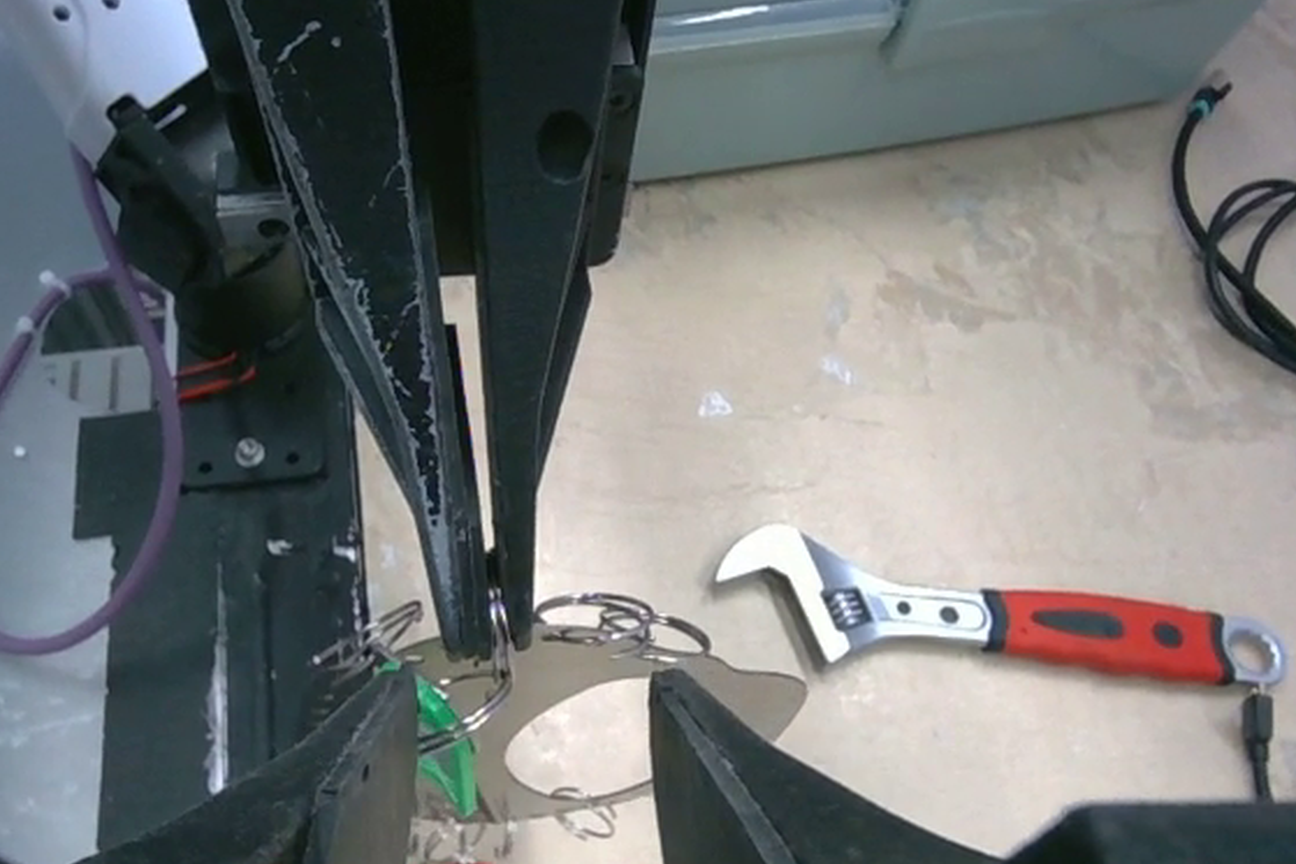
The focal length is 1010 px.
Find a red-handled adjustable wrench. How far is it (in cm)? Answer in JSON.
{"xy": [1065, 628], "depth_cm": 44.0}
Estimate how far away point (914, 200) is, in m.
0.581
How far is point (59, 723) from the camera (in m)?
0.418
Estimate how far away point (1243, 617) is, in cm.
45.6
